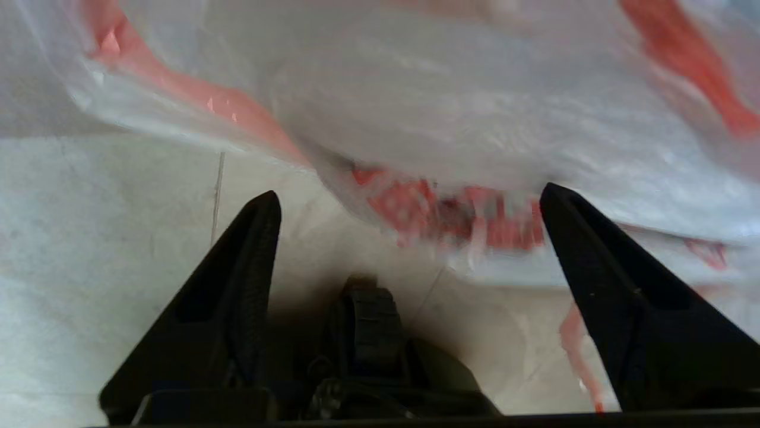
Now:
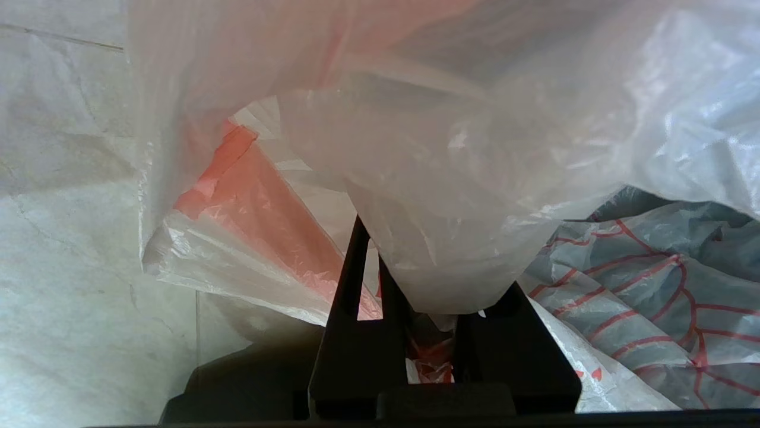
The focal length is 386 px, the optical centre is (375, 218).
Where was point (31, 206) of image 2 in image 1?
[74, 148]
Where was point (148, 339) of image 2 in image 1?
[160, 292]
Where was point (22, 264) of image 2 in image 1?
[56, 204]
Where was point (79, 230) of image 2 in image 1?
[112, 176]
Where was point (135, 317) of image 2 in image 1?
[150, 269]
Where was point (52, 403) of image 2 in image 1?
[60, 350]
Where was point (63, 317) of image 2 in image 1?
[85, 262]
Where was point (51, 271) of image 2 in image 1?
[81, 214]
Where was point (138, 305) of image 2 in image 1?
[156, 256]
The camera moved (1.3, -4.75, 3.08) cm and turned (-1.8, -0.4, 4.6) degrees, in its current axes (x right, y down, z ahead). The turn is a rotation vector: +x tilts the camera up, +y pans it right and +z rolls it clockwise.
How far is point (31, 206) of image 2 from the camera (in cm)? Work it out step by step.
Same point in image 1: (74, 148)
Lens distortion: small
Without the rotation = (74, 148) rotated by (1.8, 0.4, -4.6) degrees = (72, 160)
Shift in y = 160 − 206 = -46 px
Pixels from centre = 160 − 218 = -58 px
Depth = (focal length × move down − pixels from centre × move ahead) / shift = (386 × (-4.75) − (-58) × 3.08) / (-46) = (-1833.5 − (-178.64)) / (-46) = -1654.86 / (-46) = 36.0 cm
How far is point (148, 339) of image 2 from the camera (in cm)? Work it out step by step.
Same point in image 1: (160, 292)
Lens distortion: small
Without the rotation = (160, 292) rotated by (1.8, 0.4, -4.6) degrees = (171, 296)
Shift in y = 296 − 339 = -43 px
Pixels from centre = 296 − 218 = 78 px
Depth = (focal length × move down − pixels from centre × move ahead) / shift = (386 × (-4.75) − 78 × 3.08) / (-43) = (-1833.5 − 240.24) / (-43) = -2073.74 / (-43) = 48.2 cm
